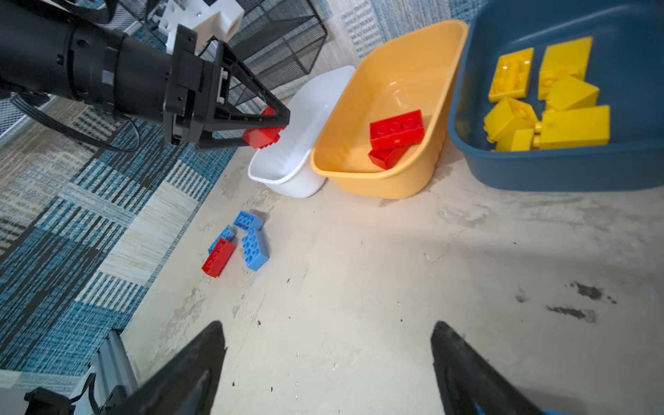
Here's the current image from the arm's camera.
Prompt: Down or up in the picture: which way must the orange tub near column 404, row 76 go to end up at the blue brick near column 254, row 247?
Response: Down

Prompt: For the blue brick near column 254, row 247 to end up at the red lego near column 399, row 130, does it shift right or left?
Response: Right

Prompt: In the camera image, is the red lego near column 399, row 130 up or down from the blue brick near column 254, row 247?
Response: Up

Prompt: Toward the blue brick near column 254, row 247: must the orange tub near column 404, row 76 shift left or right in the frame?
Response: Left

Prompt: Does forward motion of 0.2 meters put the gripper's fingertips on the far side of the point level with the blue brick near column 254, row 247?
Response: No

